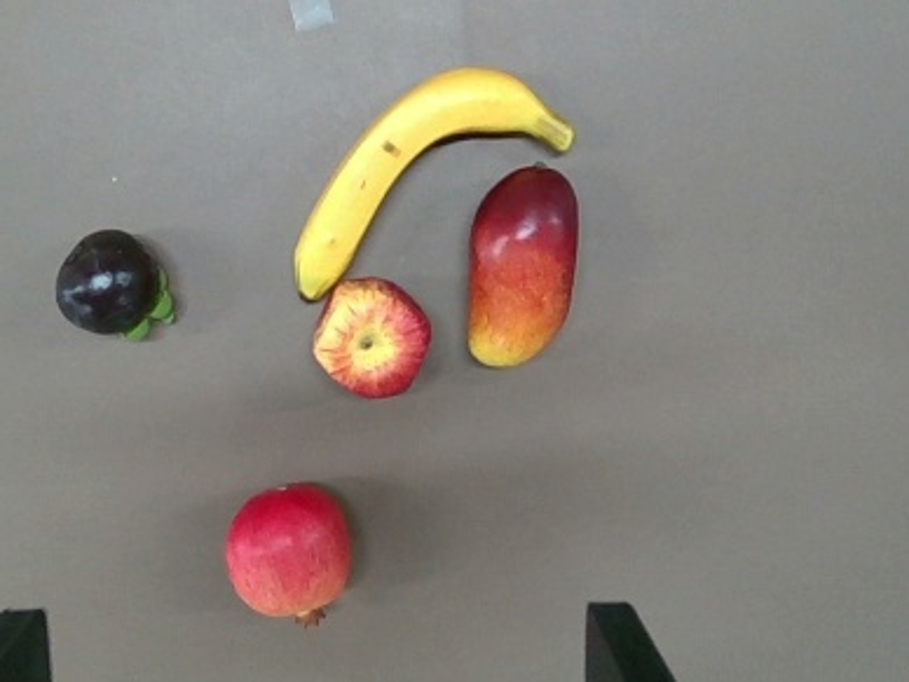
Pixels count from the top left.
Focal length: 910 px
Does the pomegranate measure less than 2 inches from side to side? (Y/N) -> N
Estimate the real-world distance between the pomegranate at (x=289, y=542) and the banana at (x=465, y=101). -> That's roughly 11 inches.
